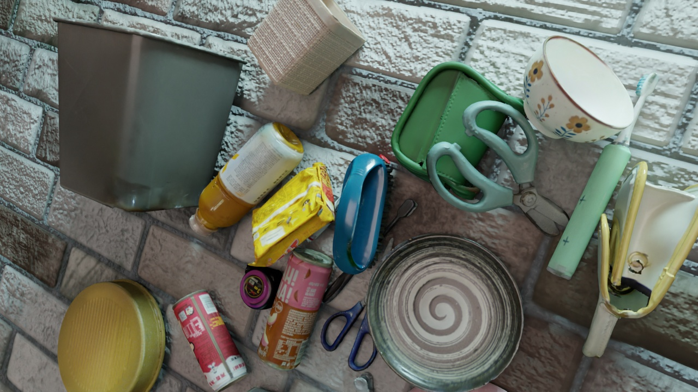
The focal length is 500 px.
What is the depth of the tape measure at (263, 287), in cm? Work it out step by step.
Opposite edges: (266, 267), (252, 308)
Actual size parallel to the image plane ≈ 5.9 cm
Size in the image = √((266 - 252)² + (308 - 267)²) = 43 px
Distance from the camera = focal length · actual size / size in the image = 500 · 5.9 / 43 = 68.6 cm
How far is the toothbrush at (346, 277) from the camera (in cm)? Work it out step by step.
Opposite edges: (414, 200), (322, 301)
Actual size parallel to the image plane ≈ 17.0 cm
Size in the image = √((414 - 322)² + (301 - 200)²) = 137 px
Distance from the camera = focal length · actual size / size in the image = 500 · 17.0 / 137 = 62.0 cm
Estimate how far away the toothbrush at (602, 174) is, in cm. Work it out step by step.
Opposite edges: (655, 73), (556, 275)
Actual size parallel to the image plane ≈ 22.8 cm
Size in the image = √((655 - 556)² + (275 - 73)²) = 225 px
Distance from the camera = focal length · actual size / size in the image = 500 · 22.8 / 225 = 50.7 cm
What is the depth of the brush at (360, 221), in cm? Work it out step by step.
Opposite edges: (369, 153), (348, 274)
Actual size parallel to the image plane ≈ 14.2 cm
Size in the image = √((369 - 348)² + (274 - 153)²) = 123 px
Distance from the camera = focal length · actual size / size in the image = 500 · 14.2 / 123 = 57.7 cm
